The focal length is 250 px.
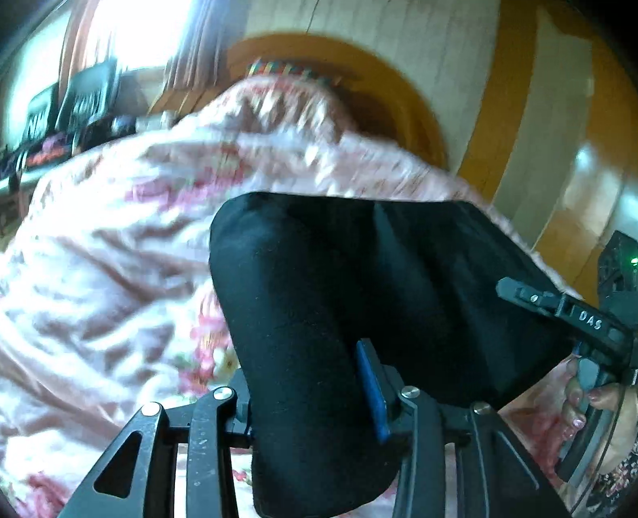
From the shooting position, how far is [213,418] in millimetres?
60

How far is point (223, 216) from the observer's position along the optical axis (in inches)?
6.79

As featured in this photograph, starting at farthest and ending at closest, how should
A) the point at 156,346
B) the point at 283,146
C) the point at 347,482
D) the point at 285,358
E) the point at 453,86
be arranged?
the point at 453,86 → the point at 283,146 → the point at 156,346 → the point at 285,358 → the point at 347,482

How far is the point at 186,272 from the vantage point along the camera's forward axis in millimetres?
227

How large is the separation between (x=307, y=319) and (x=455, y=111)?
2179 millimetres

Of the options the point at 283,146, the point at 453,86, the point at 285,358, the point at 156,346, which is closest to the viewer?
the point at 285,358

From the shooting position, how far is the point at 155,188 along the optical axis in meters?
0.311

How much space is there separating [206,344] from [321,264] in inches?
4.63

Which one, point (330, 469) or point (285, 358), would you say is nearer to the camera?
point (330, 469)

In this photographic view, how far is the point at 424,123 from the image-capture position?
1.551 metres

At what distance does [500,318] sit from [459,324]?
0.138ft

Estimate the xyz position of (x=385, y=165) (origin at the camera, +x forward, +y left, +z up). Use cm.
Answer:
(55.6, -16.0, 22.7)

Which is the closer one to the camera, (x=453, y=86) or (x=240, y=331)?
(x=240, y=331)

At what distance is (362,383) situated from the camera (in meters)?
0.093

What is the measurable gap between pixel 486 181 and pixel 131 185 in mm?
2122

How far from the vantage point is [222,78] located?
45.99 inches

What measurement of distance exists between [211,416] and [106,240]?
251 millimetres

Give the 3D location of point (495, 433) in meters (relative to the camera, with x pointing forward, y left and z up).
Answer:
(0.049, -0.057, -0.053)

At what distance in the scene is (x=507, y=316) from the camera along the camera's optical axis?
0.153 meters

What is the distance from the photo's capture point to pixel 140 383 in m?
0.129

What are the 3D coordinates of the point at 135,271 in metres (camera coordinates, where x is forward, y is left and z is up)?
(0.200, 0.184, -0.008)

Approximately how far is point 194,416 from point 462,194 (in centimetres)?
74.3

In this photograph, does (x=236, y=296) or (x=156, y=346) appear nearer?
(x=236, y=296)
